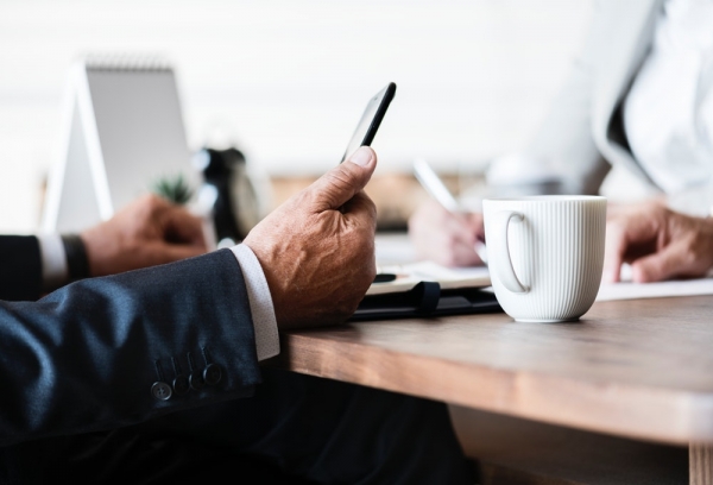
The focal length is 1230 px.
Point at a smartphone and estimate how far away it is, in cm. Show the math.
Position in the image: (371, 120)
Edges: (341, 162), (392, 83)
Size in the image = sqrt((392 - 341)**2 + (162 - 83)**2) = 94 px
Actual size ~ 6.8 cm
Distance from the camera = focal length * actual size / size in the image = 1230 * 6.8 / 94 = 89.0 cm
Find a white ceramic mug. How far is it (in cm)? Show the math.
Position in the image: (546, 254)
Edges: (544, 321), (546, 195)
Size in the image = sqrt((546 - 544)**2 + (321 - 195)**2) = 126 px
Actual size ~ 8.8 cm
Distance from the camera = focal length * actual size / size in the image = 1230 * 8.8 / 126 = 85.9 cm
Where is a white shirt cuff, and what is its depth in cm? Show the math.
Position in the image: (258, 302)
Edges: (243, 244), (271, 356)
Size in the image = sqrt((271 - 243)**2 + (356 - 244)**2) = 115 px
Actual size ~ 8.1 cm
Distance from the camera = focal length * actual size / size in the image = 1230 * 8.1 / 115 = 86.6 cm
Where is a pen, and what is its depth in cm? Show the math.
Position in the image: (442, 195)
Edges: (416, 159), (486, 263)
Size in the image = sqrt((486 - 416)**2 + (263 - 159)**2) = 125 px
Actual size ~ 14.1 cm
Distance from the camera = focal length * actual size / size in the image = 1230 * 14.1 / 125 = 138.7 cm
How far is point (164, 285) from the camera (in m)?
0.851
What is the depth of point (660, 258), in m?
1.077
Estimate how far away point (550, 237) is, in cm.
85.1
